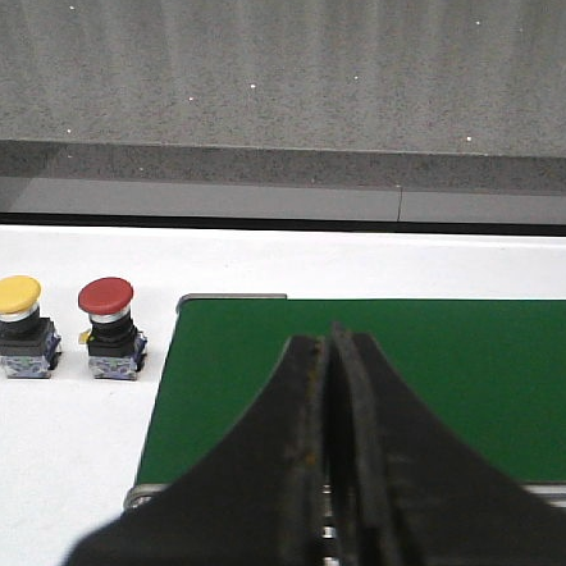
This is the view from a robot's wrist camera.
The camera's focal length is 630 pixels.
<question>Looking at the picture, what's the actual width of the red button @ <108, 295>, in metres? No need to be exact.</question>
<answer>0.04 m</answer>
